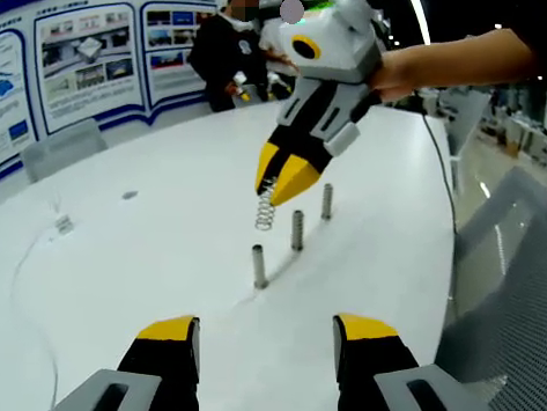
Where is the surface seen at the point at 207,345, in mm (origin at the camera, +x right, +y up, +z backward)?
(-64, -139, -209)

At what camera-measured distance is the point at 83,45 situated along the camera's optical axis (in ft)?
3.953

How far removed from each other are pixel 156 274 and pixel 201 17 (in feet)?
9.064

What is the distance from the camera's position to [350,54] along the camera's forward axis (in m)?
0.160

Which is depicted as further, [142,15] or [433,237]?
[142,15]

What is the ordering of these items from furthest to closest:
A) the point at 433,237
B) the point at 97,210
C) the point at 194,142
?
the point at 194,142 → the point at 97,210 → the point at 433,237

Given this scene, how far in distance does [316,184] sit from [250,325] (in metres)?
0.330

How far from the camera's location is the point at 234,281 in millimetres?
284

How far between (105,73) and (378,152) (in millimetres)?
2128

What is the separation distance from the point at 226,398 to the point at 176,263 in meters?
0.196

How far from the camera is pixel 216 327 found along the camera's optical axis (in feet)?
0.749

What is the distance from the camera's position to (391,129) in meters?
0.938

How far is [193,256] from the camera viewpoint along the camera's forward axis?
12.66 inches

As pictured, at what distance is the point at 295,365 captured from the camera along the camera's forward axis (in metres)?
0.192

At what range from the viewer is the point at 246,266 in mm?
306

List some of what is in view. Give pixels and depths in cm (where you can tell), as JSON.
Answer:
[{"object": "spring", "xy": [265, 212]}, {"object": "bare pin", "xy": [260, 264], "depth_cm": 25.6}]

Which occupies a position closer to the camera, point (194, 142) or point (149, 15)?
point (194, 142)

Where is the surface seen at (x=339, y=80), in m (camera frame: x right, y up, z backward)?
(0.061, 0.112, -0.195)
